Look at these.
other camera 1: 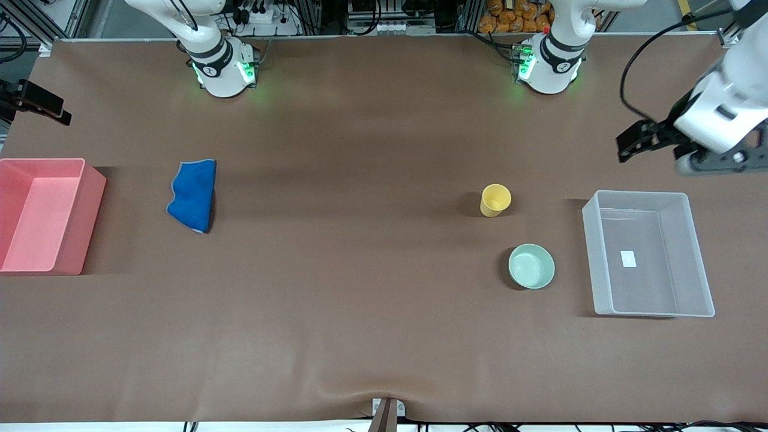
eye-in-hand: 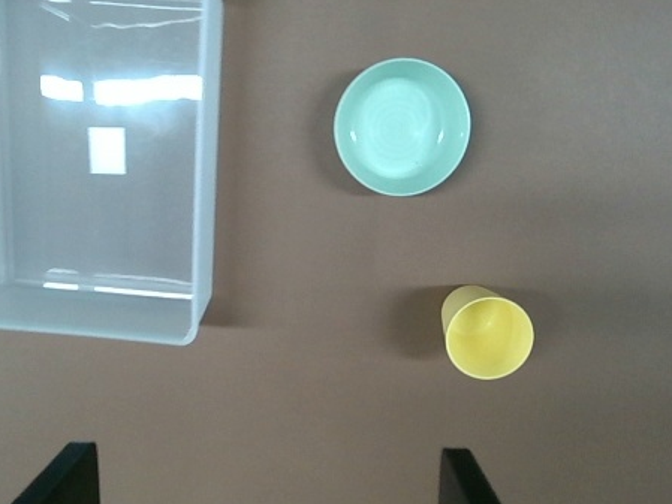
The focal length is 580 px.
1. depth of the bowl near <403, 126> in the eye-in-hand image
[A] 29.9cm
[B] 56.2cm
B
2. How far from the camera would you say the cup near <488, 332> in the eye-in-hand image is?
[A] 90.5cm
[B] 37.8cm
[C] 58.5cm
C
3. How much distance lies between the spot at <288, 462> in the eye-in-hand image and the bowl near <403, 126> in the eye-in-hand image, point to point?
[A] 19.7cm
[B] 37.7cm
B
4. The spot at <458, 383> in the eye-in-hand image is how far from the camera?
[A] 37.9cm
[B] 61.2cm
B
